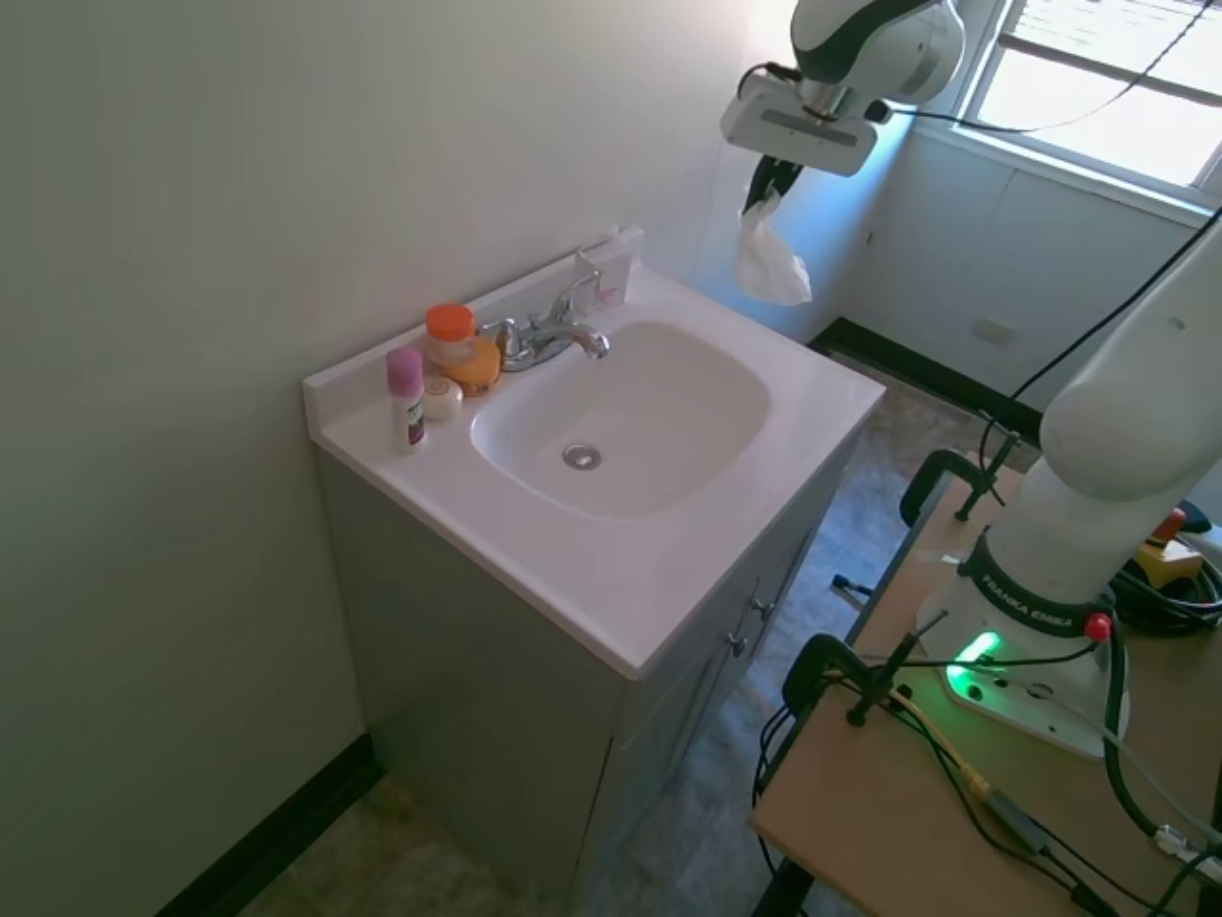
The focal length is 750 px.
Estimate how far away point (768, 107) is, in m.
0.886
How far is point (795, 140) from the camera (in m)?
0.923
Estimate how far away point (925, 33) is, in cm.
73.4
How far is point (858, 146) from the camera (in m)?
0.944
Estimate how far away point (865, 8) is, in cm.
68.0
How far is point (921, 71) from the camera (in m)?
0.755
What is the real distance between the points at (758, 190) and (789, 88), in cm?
13.0
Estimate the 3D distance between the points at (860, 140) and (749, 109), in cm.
16.0
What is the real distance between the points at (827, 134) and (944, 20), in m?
0.198
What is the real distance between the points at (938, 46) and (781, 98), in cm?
18.3
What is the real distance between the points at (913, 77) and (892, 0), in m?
0.115
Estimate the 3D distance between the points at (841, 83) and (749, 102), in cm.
13.5
